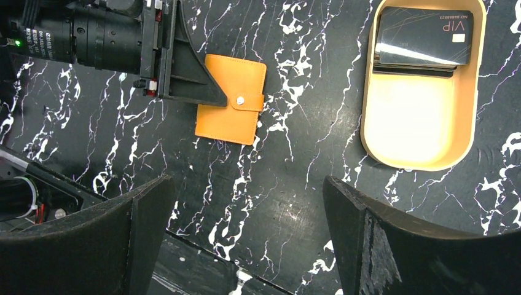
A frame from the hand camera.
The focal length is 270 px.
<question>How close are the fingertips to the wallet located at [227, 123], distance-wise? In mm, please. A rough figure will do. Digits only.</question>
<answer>196</answer>
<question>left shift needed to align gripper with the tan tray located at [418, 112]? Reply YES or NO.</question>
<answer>NO</answer>
